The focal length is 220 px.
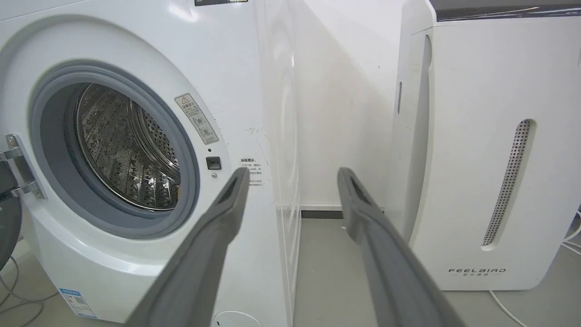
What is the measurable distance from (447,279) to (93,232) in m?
0.883

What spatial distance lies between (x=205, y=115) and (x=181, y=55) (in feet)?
0.279

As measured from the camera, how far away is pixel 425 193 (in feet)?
1.628

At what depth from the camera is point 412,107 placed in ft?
1.614

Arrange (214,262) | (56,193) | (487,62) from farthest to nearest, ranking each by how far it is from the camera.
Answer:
(56,193) → (487,62) → (214,262)

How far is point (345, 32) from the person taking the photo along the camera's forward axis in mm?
725

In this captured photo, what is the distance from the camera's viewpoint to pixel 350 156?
2.867 feet

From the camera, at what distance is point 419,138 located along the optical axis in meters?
0.490

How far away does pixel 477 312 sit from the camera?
56.2 cm

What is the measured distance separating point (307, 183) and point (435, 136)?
56.1 cm

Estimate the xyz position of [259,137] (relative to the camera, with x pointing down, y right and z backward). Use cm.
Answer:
(-3.4, -4.5, -32.0)

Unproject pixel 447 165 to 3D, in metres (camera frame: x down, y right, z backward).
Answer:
(0.008, 0.328, -0.461)

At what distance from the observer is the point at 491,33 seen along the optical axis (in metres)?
0.370

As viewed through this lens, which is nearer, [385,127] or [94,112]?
[94,112]

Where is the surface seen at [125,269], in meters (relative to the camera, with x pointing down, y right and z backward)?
(0.237, -0.363, -0.475)

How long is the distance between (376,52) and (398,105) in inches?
10.40

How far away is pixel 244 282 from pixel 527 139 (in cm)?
62.7

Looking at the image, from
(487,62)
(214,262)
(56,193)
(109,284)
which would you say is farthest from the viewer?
(109,284)

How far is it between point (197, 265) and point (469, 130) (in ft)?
1.758

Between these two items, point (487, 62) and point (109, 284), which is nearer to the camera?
point (487, 62)

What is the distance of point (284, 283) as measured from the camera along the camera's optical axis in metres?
0.444

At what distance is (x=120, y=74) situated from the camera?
0.330 metres

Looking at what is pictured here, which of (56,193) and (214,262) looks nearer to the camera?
(214,262)
